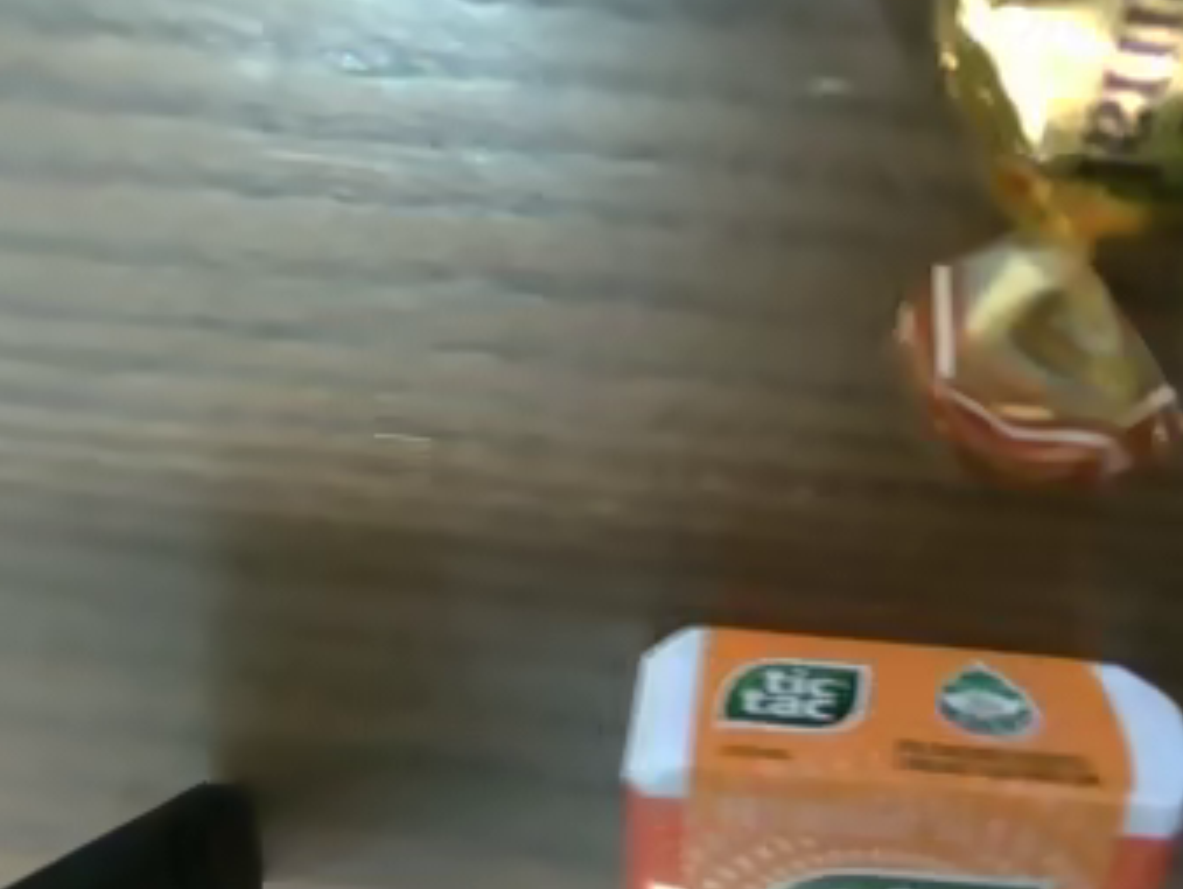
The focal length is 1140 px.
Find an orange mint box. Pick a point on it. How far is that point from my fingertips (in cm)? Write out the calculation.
Where the fingertips would meet: pixel (744, 871), depth ≈ 9.6 cm
Orange mint box: pixel (908, 838), depth ≈ 7.7 cm
Ahead = object depth − fingertip depth = 7.7 − 9.6 = -1.9 cm
Right of the fingertips ≈ 1.1 cm
Down from the fingertips ≈ -0.9 cm
Straight-line distance = √(ahead² + right² + down²) = √((-1.9)² + 1.1² + (-0.9)²) = 2.4 cm
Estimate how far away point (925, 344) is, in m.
0.071
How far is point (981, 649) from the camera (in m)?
0.086
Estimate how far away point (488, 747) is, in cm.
9.0
